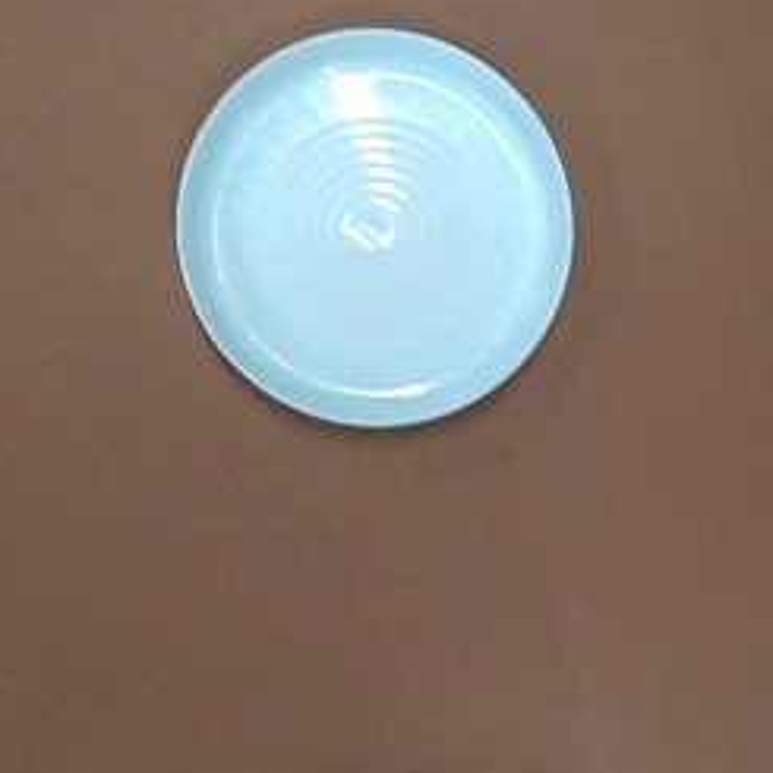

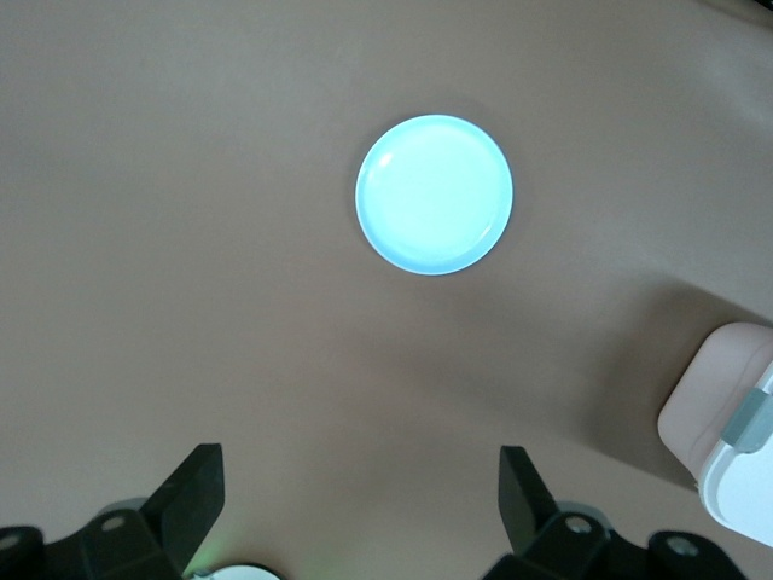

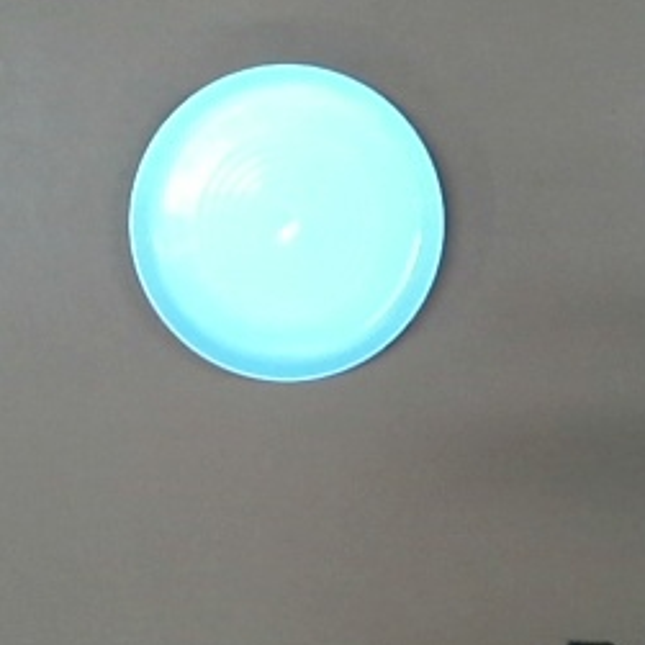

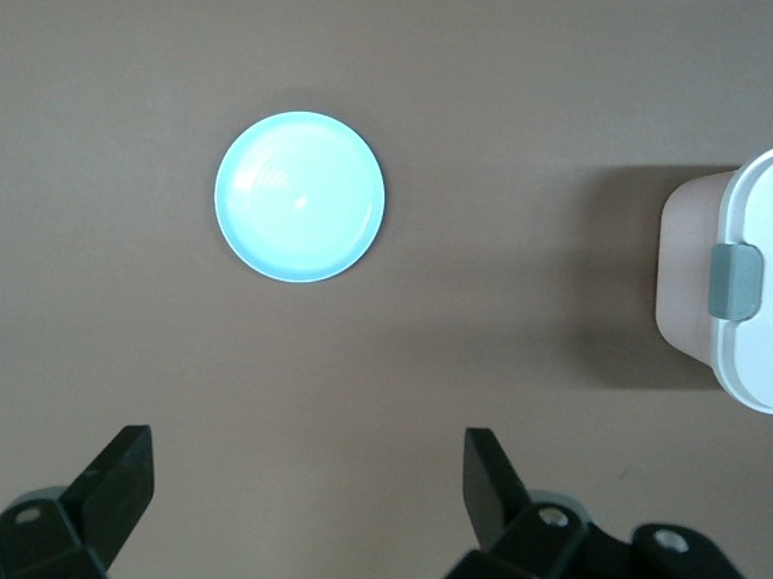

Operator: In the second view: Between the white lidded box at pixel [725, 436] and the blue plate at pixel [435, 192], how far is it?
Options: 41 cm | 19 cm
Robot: 41 cm
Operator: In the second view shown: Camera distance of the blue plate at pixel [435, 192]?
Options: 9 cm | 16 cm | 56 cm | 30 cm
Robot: 56 cm
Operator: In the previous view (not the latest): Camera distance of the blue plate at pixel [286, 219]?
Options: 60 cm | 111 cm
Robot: 60 cm
